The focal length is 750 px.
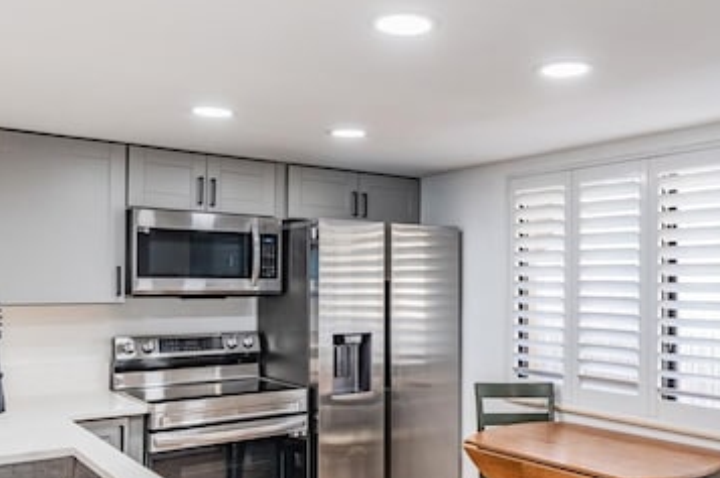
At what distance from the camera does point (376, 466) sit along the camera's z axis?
4.00 m

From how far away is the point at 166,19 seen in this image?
1991 millimetres

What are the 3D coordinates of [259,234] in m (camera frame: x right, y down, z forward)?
(-0.52, -0.02, 4.00)

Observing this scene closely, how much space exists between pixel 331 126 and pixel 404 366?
4.96ft

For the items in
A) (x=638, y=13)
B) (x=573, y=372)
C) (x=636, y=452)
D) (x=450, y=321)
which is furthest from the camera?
(x=450, y=321)

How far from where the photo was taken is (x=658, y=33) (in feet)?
6.43

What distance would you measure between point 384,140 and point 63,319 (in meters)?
1.78

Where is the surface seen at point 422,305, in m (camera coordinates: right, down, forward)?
(0.36, 0.38, 4.19)

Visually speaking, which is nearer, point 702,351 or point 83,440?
point 83,440

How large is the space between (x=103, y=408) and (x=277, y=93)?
1.62 metres

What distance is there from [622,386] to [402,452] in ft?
4.33

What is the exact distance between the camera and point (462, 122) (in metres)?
3.10

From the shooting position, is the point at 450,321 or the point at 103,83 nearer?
the point at 103,83

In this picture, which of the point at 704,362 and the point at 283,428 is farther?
the point at 283,428

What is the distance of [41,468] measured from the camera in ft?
7.80

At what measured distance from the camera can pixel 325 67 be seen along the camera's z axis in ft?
7.79

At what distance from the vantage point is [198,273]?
152 inches

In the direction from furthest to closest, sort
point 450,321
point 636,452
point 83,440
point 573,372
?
point 450,321, point 573,372, point 636,452, point 83,440

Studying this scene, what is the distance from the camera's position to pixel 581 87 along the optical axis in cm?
252

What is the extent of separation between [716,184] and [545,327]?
3.83 ft

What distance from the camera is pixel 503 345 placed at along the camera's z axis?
13.3ft

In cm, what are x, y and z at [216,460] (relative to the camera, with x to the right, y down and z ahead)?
(-67, 106, 358)

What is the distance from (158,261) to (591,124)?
6.97ft
